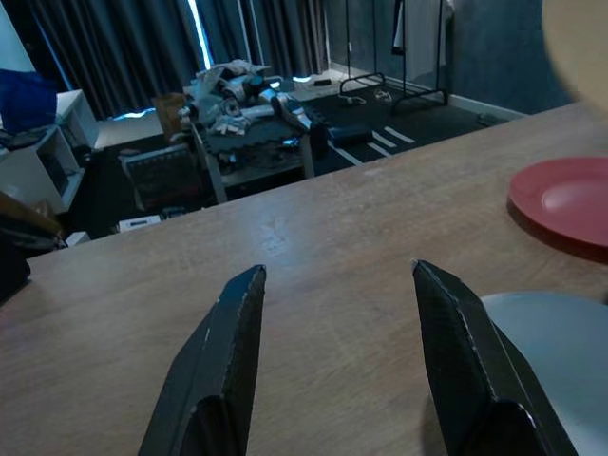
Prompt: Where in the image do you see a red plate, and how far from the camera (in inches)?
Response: (564, 198), 16 inches

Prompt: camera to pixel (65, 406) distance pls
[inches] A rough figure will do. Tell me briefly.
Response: It's 11 inches away.

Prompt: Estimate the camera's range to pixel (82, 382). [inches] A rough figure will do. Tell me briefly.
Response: Roughly 12 inches from the viewpoint.

